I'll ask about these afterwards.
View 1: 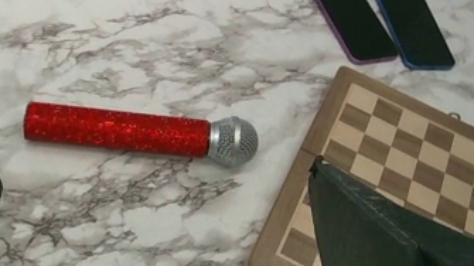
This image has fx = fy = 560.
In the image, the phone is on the right.
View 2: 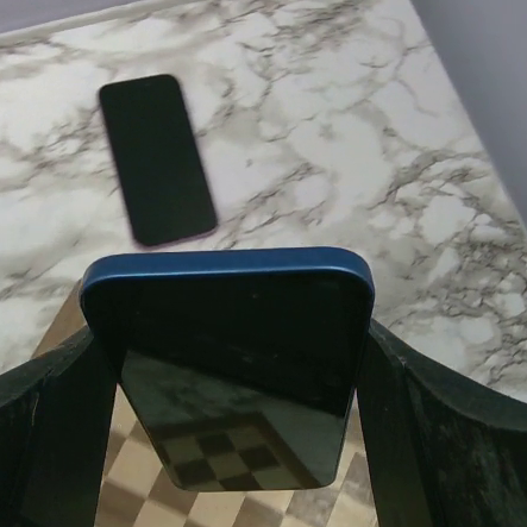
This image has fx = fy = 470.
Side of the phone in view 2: left.
